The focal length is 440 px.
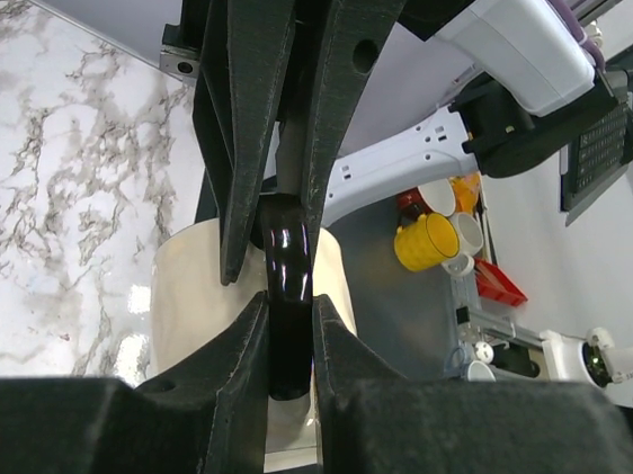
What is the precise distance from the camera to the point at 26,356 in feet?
1.355

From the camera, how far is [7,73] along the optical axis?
1.684ft

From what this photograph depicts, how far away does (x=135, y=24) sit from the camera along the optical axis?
25.20 inches

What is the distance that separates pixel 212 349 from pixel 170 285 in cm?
8.1

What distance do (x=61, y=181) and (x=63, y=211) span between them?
3.7 centimetres

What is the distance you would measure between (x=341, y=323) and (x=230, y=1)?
0.090 meters

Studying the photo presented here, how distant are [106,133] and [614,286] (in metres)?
2.023

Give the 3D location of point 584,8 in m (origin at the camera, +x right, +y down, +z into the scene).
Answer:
(0.377, -0.322, 0.625)

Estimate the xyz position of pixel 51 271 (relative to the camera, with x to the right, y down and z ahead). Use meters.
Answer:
(-0.279, 0.037, 0.456)

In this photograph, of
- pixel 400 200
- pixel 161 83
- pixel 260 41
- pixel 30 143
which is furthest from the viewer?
pixel 400 200

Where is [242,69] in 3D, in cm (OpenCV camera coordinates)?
(-2.1, -4.8, 12.5)

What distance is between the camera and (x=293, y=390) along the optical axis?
0.130m

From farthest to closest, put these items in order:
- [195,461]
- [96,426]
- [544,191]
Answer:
[544,191]
[195,461]
[96,426]

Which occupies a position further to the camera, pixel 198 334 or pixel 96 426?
pixel 198 334

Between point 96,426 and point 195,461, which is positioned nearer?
point 96,426

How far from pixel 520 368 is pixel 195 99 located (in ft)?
3.030

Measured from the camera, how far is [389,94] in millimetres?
768

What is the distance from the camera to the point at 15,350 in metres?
0.409

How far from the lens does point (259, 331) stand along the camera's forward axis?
0.345 ft

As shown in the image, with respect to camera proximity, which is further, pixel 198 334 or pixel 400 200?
pixel 400 200

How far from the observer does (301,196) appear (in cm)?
14.4

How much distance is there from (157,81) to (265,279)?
58.8 cm

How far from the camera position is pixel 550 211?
2.155 meters
